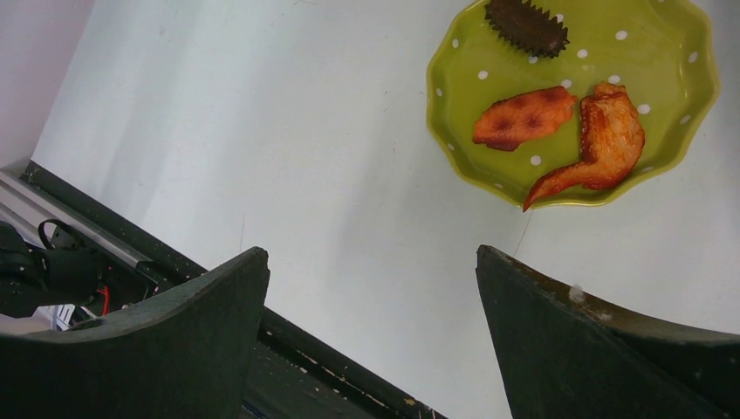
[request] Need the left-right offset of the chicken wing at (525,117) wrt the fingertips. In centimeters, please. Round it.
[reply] Maybe 11 cm to the right.
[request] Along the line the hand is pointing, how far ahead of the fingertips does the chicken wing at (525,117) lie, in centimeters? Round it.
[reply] Looks like 15 cm.
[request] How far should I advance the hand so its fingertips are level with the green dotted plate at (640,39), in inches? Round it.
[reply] It's 7 in.
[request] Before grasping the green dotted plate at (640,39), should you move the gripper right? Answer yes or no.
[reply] Yes
